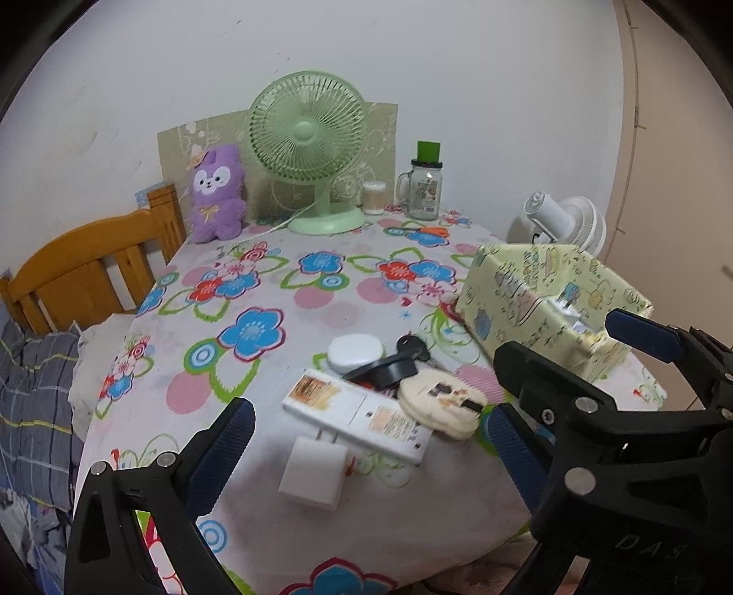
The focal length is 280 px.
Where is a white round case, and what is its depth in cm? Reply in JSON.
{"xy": [355, 353], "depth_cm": 26.4}
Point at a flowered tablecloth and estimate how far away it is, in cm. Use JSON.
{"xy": [257, 284], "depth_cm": 39.3}
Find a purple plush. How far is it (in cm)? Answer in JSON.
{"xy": [216, 192], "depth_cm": 48.3}
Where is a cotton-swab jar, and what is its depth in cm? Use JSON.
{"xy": [374, 197], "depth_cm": 61.7}
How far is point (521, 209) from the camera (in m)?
0.824
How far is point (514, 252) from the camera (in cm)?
28.1
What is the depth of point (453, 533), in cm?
14.9
